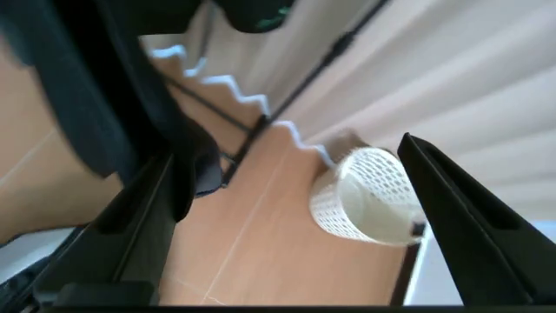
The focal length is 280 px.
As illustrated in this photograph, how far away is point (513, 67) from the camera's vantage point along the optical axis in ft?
2.166

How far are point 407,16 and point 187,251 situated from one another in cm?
110.9

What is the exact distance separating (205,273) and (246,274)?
0.171 m

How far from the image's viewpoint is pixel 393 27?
30.47 inches

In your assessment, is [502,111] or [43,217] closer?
[502,111]

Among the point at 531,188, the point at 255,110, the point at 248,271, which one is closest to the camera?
the point at 531,188

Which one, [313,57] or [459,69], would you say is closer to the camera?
[459,69]

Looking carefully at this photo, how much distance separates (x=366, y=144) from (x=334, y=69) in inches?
15.13

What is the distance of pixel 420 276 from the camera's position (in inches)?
52.89

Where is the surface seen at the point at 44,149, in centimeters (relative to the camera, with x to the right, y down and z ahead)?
(-86.6, -2.3, 105.6)

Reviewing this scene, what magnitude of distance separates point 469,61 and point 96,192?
1.281 metres

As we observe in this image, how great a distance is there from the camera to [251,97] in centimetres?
140.3

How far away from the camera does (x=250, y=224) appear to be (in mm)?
1264

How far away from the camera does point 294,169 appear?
4.618 ft

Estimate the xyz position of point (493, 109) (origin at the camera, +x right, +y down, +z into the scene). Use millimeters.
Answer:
(595, -126, 772)

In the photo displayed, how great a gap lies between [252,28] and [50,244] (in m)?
0.826

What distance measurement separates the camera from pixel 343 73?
0.999m

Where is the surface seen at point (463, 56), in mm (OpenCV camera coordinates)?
(450, -238, 675)

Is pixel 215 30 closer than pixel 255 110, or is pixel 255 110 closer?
pixel 215 30

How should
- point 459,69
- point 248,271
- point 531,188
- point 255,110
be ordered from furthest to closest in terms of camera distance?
point 255,110 → point 248,271 → point 531,188 → point 459,69

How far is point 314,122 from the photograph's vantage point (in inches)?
49.62

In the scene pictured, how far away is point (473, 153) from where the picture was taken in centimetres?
94.3

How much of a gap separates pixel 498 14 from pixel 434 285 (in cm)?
112.9
